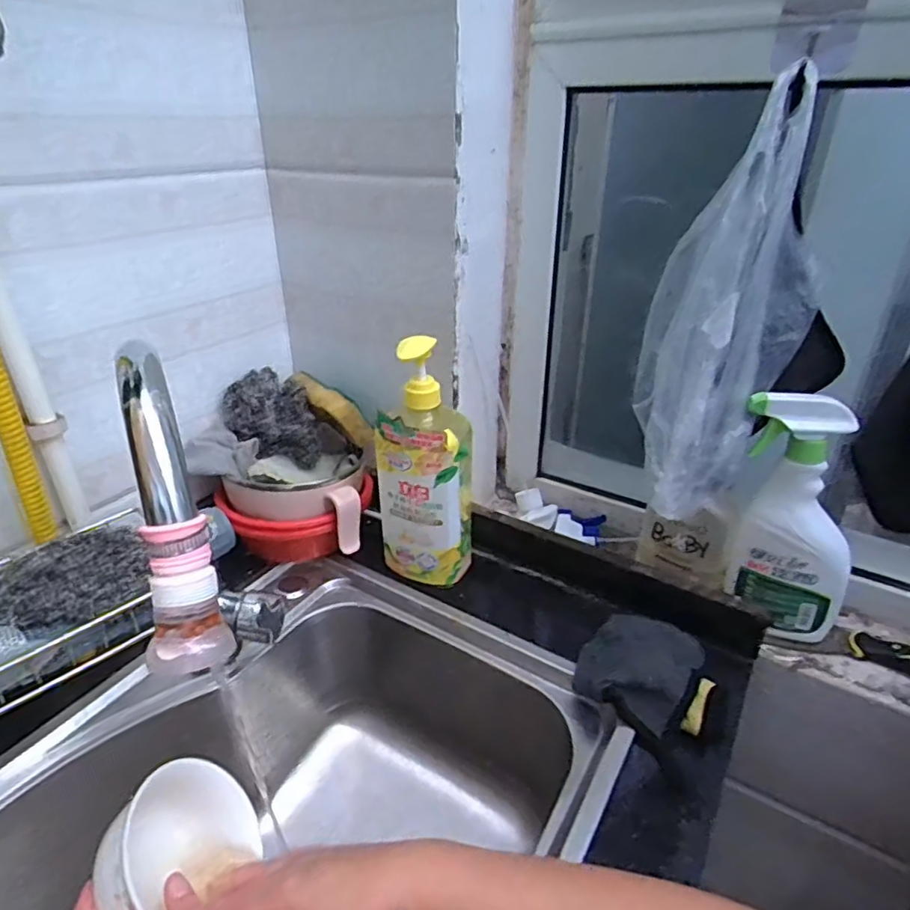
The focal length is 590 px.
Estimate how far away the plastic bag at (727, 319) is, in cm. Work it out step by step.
Endpoints: (811, 62), (667, 518)
True size ≈ 40.5 cm
Size in the image = √((811 - 667)² + (518 - 62)²) = 478 px
Distance from the camera = focal length · true size / size in the image = 590 · 40.5 / 478 = 50.0 cm
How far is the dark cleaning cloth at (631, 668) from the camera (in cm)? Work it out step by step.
Endpoints: (583, 646), (689, 701)
True size ≈ 11.0 cm
Size in the image = √((689 - 583)² + (701 - 646)²) = 119 px
Distance from the camera = focal length · true size / size in the image = 590 · 11.0 / 119 = 54.5 cm
